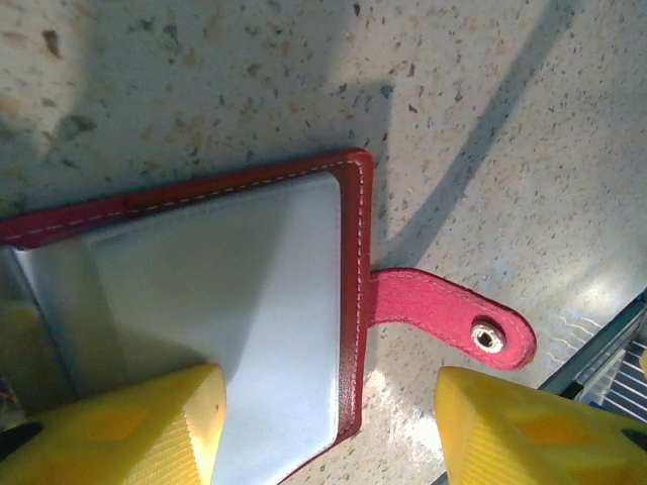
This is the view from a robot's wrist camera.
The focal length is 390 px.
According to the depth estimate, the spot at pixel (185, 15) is 6.6 cm from the camera.
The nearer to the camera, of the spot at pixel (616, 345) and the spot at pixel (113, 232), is the spot at pixel (113, 232).
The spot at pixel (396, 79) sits 10.2 cm from the camera.
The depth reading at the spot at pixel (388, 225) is 12.2 cm.
